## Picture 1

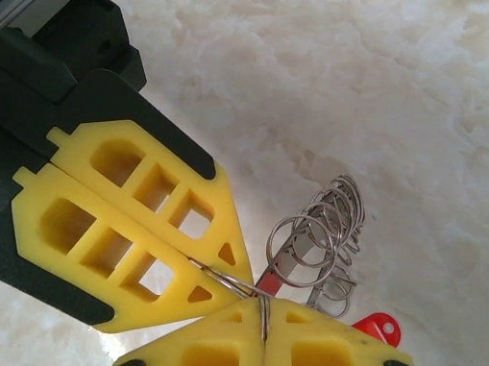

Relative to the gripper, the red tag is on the right.
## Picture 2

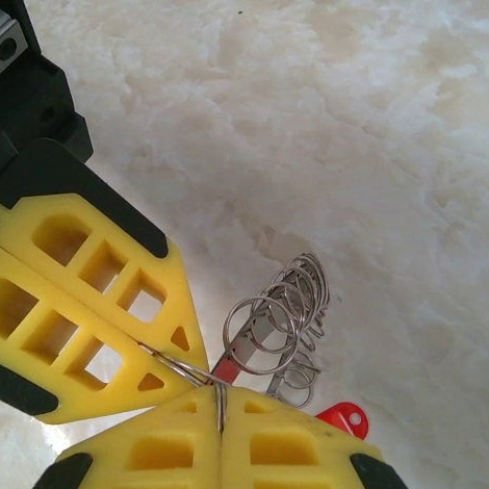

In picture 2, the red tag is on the right.
